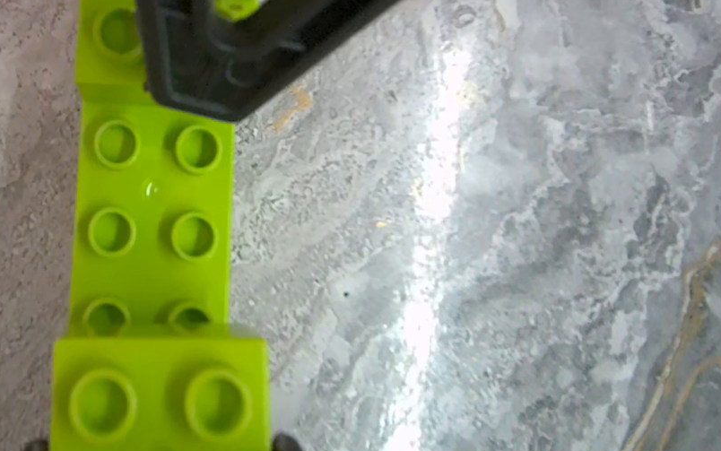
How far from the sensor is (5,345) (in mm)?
139

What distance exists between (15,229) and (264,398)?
9.0cm

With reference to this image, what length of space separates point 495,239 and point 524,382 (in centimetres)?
3.5

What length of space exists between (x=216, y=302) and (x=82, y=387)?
29 mm

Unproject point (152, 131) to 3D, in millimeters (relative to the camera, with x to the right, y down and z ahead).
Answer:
(-36, -15, 101)

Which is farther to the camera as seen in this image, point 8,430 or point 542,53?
point 542,53

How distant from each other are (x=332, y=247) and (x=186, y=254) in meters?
0.071

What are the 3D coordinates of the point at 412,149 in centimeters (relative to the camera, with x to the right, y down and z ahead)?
(1.3, -2.0, 17.8)

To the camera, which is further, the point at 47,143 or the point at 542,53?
the point at 542,53

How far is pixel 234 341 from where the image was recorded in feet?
0.296

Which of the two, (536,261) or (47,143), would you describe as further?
(536,261)

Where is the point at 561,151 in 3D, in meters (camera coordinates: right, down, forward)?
(0.052, -0.021, 0.194)

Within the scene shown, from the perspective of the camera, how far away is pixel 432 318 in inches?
7.07

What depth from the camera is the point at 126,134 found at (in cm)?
9.9

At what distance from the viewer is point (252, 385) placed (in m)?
0.090

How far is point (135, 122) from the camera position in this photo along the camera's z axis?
0.327 feet

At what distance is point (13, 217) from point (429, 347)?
0.114 m

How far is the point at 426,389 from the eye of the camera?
0.179 metres

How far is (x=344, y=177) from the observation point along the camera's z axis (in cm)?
17.1

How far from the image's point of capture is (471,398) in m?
0.183
